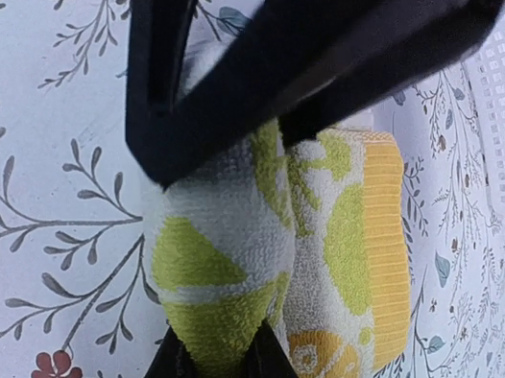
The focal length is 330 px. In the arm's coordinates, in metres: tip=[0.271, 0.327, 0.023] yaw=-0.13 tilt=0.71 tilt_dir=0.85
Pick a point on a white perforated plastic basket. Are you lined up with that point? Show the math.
White perforated plastic basket: pixel (494, 70)
Going straight down, the gripper lands at: (219, 321)
Gap right in the picture ≈ 0.250 m
Gap up in the picture ≈ 0.131 m
Picture right, in the arm's axes = (cos(yaw), sin(yaw)) = (cos(-0.13), sin(-0.13)) = (0.992, -0.130)
Picture up, in the arm's axes = (-sin(yaw), cos(yaw)) = (0.130, 0.992)
Move = gap right × picture right + gap up × picture up = 0.250 × (0.992, -0.130) + 0.131 × (0.130, 0.992) = (0.265, 0.097) m
Target = tip + move = (0.271, 0.327) + (0.265, 0.097) = (0.536, 0.424) m
Length of the move = √(0.265² + 0.097²) = 0.282 m
Lined up (within 0.02 m)? 0.282 ≥ 0.02, so no
